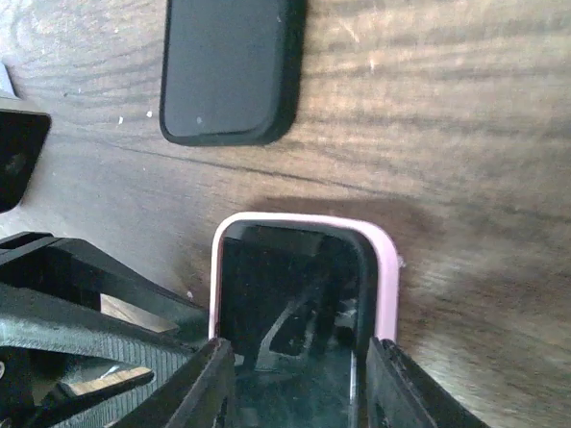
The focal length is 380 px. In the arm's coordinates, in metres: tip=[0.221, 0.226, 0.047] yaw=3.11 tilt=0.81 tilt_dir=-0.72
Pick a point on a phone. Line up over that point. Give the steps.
Phone: at (233, 48)
Going straight down, the gripper lands at: (329, 350)
Offset right in the image ≈ -0.049 m
Offset up in the image ≈ 0.106 m
Image right, in the arm's axes = (cos(yaw), sin(yaw)) = (cos(3.11), sin(3.11)) = (-1.000, 0.032)
Image up, in the arm's axes = (-sin(yaw), cos(yaw)) = (-0.032, -1.000)
Move = offset right × image right + offset up × image up = -0.049 × (-1.000, 0.032) + 0.106 × (-0.032, -1.000) = (0.046, -0.108) m
New position = tip + move = (0.221, 0.226) + (0.046, -0.108) = (0.267, 0.118) m
Length of the move = √(0.046² + (-0.108)²) = 0.117 m
Already lined up (within 0.02 m)? 0.117 ≥ 0.02, so no
